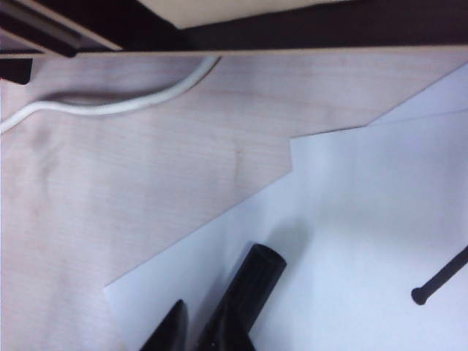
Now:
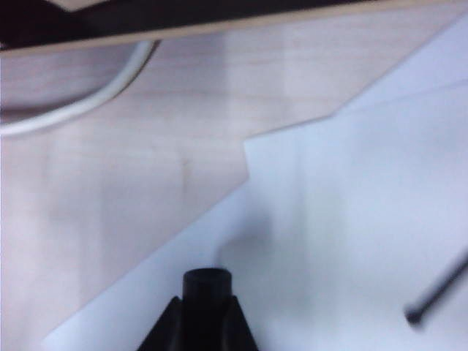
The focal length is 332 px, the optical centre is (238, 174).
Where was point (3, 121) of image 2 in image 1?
[86, 103]
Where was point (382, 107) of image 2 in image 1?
[408, 122]
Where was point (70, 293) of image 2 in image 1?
[133, 249]
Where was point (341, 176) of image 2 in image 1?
[368, 175]
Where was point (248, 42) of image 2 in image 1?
[302, 57]
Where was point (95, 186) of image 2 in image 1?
[161, 164]
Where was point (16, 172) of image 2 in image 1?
[95, 146]
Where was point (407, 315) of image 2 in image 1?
[413, 294]
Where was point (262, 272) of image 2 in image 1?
[294, 246]
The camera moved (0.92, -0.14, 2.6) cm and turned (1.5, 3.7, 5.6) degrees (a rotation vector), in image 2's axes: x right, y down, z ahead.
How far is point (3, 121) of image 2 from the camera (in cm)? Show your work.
Match in image 1: (86, 103)
Lens distortion: small
Corrected for the turn = (86, 103) rotated by (-1.5, -3.7, -5.6) degrees = (54, 126)
Disparity in x = 54 − 3 = 51 px
Pixels from centre = 54 − 238 = -184 px
Depth = (focal length × move right − pixels from centre × move ahead) / disparity = (332 × 0.92 − (-184) × 2.6) / 51 = (305.44 − (-478.4)) / 51 = 783.84 / 51 = 15.4 cm
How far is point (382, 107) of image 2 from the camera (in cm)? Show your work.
Match in image 1: (408, 122)
Lens distortion: small
Corrected for the turn = (408, 122) rotated by (-1.5, -3.7, -5.6) degrees = (376, 118)
Disparity in y = 118 − 107 = 11 px
Pixels from centre = 118 − 174 = -56 px
Depth = (focal length × move down − pixels from centre × move ahead) / disparity = (332 × (-0.14) − (-56) × 2.6) / 11 = (-46.48 − (-145.6)) / 11 = 99.12 / 11 = 9.0 cm
